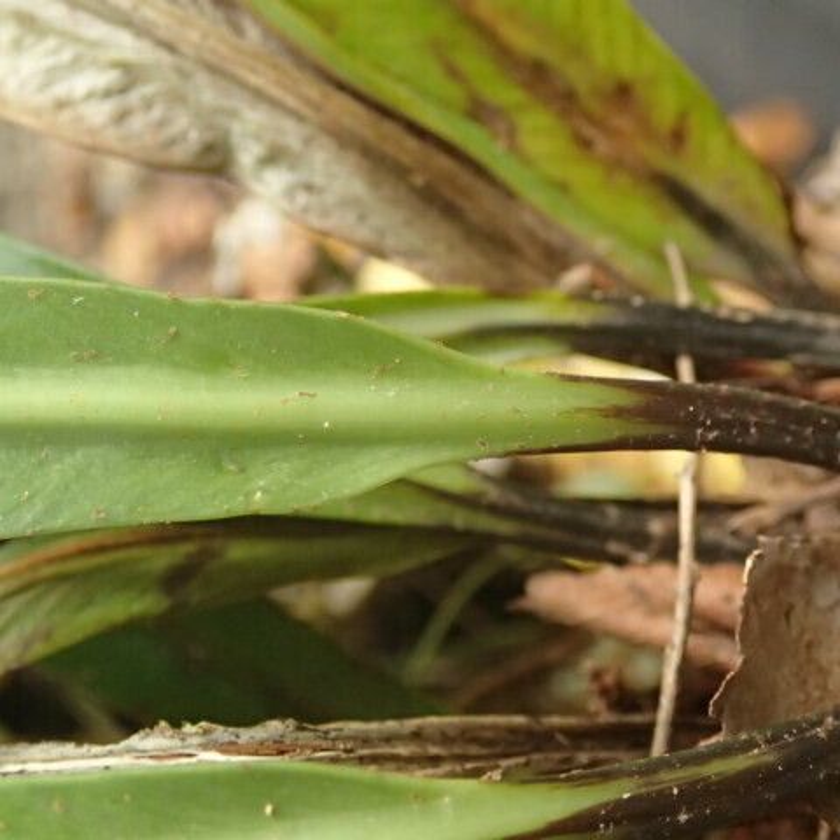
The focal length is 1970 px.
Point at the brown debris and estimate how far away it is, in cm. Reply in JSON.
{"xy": [643, 606], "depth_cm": 24.7}
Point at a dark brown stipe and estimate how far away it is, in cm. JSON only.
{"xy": [602, 525], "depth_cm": 25.2}
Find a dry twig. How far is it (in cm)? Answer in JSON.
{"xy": [683, 541], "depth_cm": 23.6}
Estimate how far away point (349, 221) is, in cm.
25.8
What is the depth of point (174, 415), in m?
0.201
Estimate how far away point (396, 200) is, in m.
0.259
